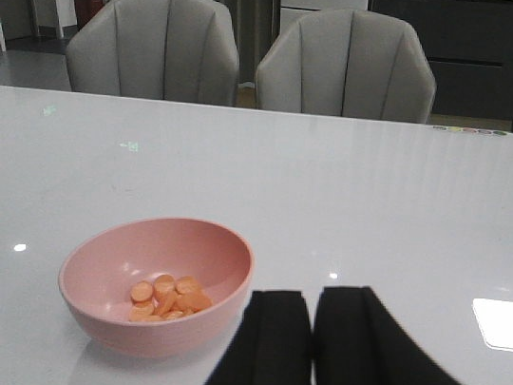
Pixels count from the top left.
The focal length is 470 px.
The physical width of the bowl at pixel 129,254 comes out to 12 cm.
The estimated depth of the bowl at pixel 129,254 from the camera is 38 cm.
